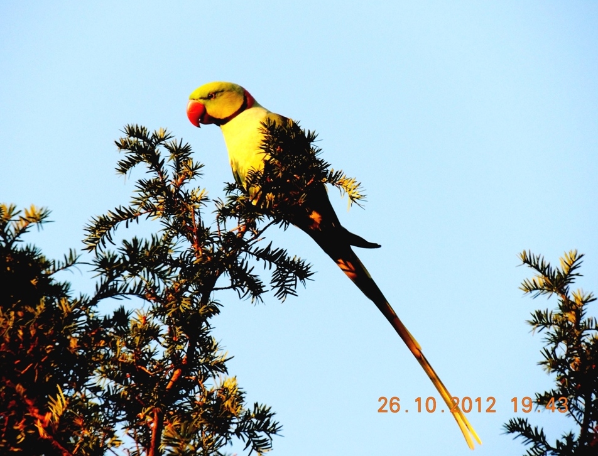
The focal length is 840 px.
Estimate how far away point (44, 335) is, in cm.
42.9
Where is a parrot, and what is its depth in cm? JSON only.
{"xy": [317, 207], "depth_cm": 69.4}
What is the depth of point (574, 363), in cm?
45.9
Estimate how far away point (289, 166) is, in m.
0.53
